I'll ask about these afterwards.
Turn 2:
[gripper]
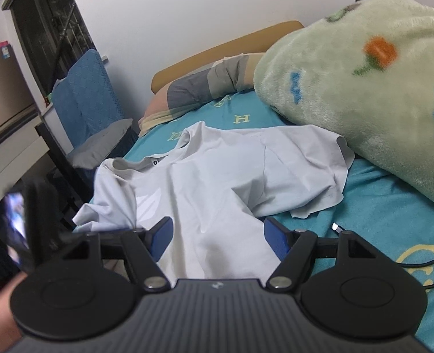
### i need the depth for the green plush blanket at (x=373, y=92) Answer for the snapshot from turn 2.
16.9 cm

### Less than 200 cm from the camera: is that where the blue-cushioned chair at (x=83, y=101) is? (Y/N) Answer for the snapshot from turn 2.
Y

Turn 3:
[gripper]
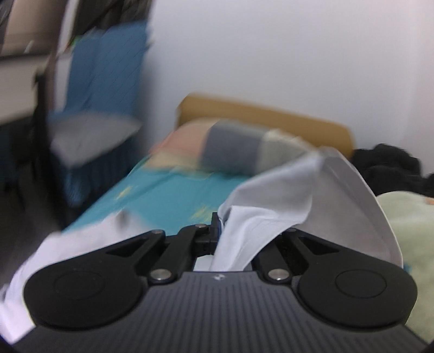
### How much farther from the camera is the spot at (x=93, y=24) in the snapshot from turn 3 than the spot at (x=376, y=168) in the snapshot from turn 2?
72.9 cm

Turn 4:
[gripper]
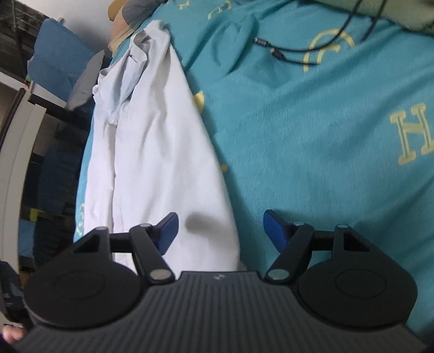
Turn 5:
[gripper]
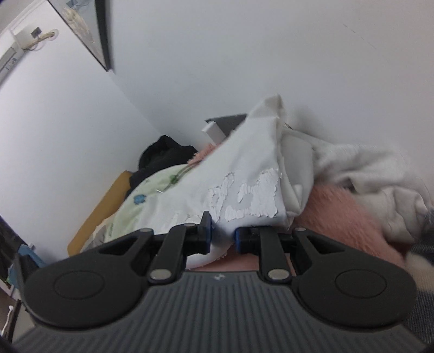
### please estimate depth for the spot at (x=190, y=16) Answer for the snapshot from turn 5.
27.0 cm

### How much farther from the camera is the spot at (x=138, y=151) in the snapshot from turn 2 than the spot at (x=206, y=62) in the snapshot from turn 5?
26.8 cm

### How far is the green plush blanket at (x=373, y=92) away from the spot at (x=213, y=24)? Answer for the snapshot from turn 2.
100.8 cm

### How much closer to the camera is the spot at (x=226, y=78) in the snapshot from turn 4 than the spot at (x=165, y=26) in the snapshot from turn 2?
68.6 cm

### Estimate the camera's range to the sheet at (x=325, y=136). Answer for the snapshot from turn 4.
15.3 cm

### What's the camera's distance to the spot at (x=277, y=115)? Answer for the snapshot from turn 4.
18.3 cm

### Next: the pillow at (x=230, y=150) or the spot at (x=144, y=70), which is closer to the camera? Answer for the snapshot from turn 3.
The pillow at (x=230, y=150)

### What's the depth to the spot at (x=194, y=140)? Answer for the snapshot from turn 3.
57.1 cm

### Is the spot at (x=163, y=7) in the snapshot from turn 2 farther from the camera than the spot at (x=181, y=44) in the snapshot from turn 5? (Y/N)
Y

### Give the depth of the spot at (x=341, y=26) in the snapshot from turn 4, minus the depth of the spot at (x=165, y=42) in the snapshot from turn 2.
-81.6 cm

